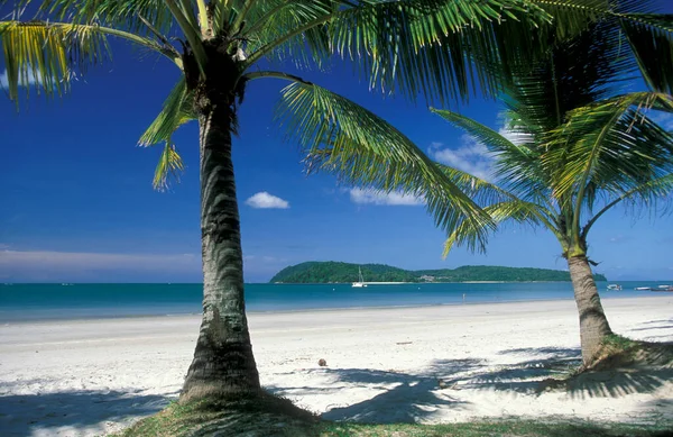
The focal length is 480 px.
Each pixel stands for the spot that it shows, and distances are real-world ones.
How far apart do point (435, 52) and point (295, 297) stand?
6463cm

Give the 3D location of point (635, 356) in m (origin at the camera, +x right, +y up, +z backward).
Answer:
(3.91, -1.80, -6.32)

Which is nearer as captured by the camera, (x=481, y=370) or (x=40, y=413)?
(x=40, y=413)

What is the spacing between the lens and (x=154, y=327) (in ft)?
68.9

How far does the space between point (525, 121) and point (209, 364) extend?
5.80 metres

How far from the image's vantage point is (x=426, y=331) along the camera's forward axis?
17.7 meters

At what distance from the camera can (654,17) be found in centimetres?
469

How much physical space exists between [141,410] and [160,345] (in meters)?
9.23

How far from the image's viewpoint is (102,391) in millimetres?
6891

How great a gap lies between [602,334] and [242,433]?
5767mm

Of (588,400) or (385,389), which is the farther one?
(385,389)

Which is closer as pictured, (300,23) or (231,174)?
(231,174)

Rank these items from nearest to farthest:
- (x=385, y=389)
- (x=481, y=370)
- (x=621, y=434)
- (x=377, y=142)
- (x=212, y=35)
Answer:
(x=621, y=434) → (x=212, y=35) → (x=377, y=142) → (x=385, y=389) → (x=481, y=370)

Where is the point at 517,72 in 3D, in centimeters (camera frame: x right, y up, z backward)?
(185, 149, -495)

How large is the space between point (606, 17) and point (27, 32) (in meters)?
5.43

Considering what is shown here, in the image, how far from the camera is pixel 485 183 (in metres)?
7.82

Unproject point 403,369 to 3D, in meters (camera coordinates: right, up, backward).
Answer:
(1.21, -2.72, -8.76)

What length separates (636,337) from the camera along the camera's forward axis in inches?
533

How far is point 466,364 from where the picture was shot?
362 inches

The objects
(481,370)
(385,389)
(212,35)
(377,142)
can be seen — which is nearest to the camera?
(212,35)

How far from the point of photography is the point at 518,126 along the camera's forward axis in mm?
7543

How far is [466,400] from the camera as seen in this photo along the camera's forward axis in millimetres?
5539

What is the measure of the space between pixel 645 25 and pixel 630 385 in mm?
3873
